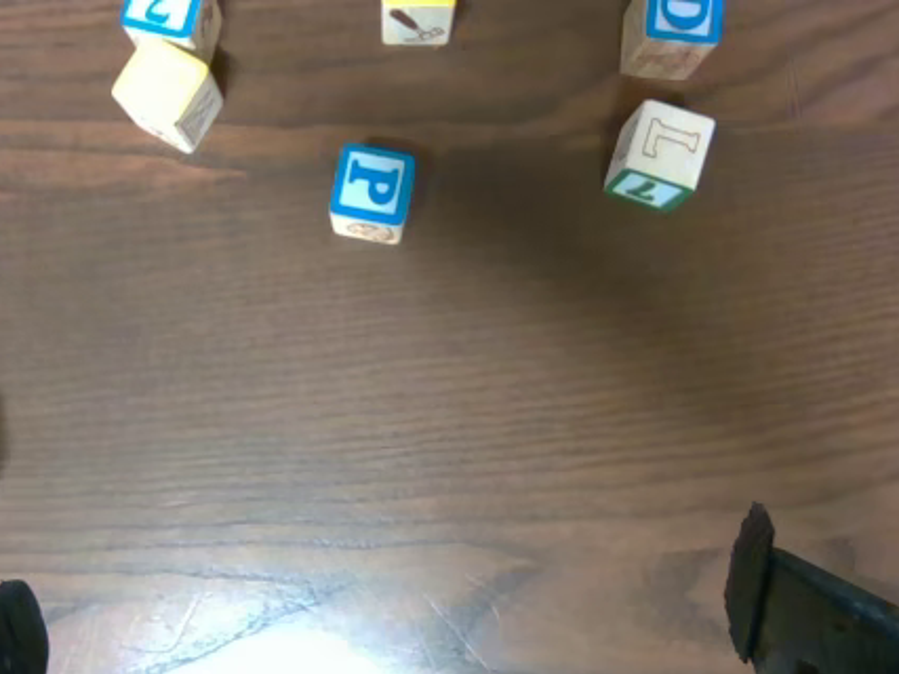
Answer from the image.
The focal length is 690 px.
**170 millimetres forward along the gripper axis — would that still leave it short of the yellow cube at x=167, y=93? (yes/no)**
Yes

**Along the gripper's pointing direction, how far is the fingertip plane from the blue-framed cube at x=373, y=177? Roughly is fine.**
8 inches

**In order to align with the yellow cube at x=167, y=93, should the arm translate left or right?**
Left

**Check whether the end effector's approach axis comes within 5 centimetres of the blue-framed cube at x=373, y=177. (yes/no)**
Yes

